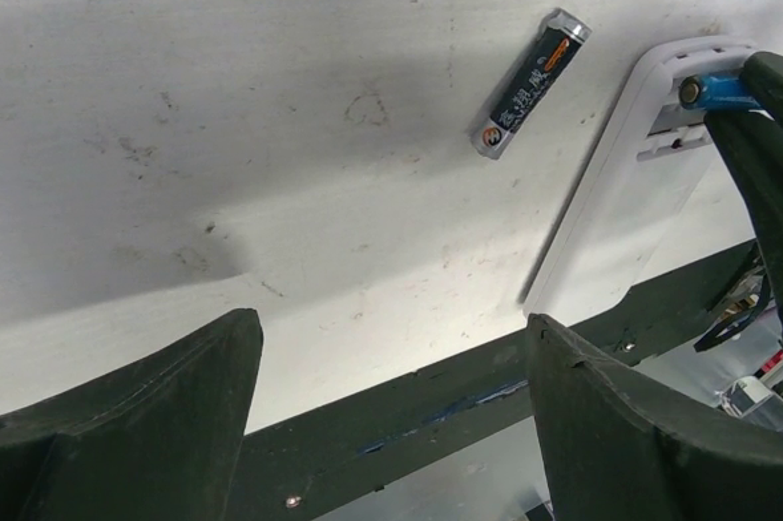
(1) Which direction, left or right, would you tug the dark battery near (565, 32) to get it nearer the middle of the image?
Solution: left
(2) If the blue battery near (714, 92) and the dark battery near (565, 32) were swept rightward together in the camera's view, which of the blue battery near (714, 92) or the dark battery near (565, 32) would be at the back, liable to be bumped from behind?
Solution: the dark battery
